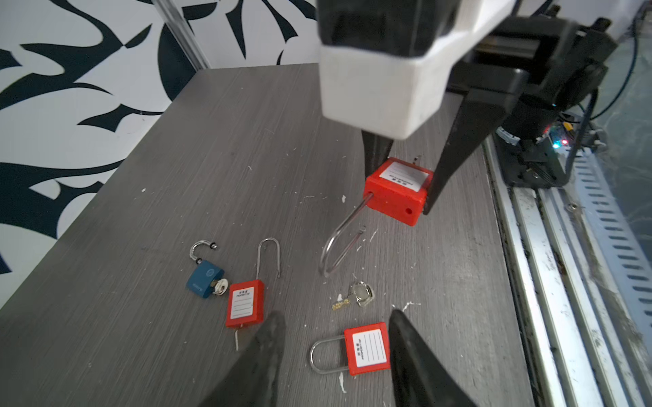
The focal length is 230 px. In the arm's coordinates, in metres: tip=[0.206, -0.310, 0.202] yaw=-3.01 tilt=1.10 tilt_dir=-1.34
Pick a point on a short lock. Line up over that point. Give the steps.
Short lock: at (367, 347)
Going straight down, the gripper lands at: (364, 352)
Gap right in the picture: about 0.003 m
Gap up in the picture: about 0.005 m
Picture right, in the arm's axes = (cos(yaw), sin(yaw)) = (cos(-3.01), sin(-3.01)) = (-0.991, -0.131)
Picture up, in the arm's axes = (-sin(yaw), cos(yaw)) = (0.131, -0.991)
Move = gap right * picture right + gap up * picture up = 0.003 * (-0.991, -0.131) + 0.005 * (0.131, -0.991) = (-0.002, -0.005) m
New position = tip + move = (0.206, -0.310) + (-0.002, -0.005) = (0.204, -0.315) m
Distance to move = sqrt((-0.002)^2 + (-0.005)^2) = 0.005 m
Lined up to begin with (within 0.02 m)? 0.005 < 0.02, so yes
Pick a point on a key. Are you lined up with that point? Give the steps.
Key: at (360, 293)
Going straight down, the gripper lands at: (364, 352)
Gap right in the picture: about -0.001 m
Gap up in the picture: about 0.058 m
Picture right, in the arm's axes = (cos(yaw), sin(yaw)) = (cos(-3.01), sin(-3.01)) = (-0.991, -0.131)
Picture up, in the arm's axes = (-sin(yaw), cos(yaw)) = (0.131, -0.991)
Move = gap right * picture right + gap up * picture up = -0.001 * (-0.991, -0.131) + 0.058 * (0.131, -0.991) = (0.009, -0.057) m
New position = tip + move = (0.206, -0.310) + (0.009, -0.057) = (0.215, -0.367) m
Distance to move = sqrt(0.009^2 + (-0.057)^2) = 0.058 m
Lined up (within 0.02 m)? 0.058 >= 0.02, so no
